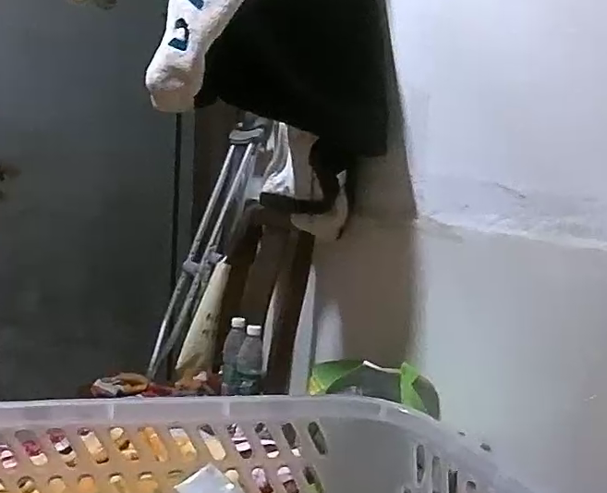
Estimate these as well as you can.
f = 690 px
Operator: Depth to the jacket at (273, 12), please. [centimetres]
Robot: Relative to the camera, the jacket at (273, 12) sits at a depth of 123.3 cm.
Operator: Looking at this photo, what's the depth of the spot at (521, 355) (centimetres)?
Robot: In this image, the depth of the spot at (521, 355) is roughly 103.6 cm.
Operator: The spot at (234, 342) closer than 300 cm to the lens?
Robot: yes
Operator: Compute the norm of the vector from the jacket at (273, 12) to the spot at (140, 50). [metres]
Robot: The distance from the jacket at (273, 12) to the spot at (140, 50) is 1.539 m.
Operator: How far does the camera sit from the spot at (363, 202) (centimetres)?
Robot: The spot at (363, 202) appears at a camera distance of 147.1 cm.
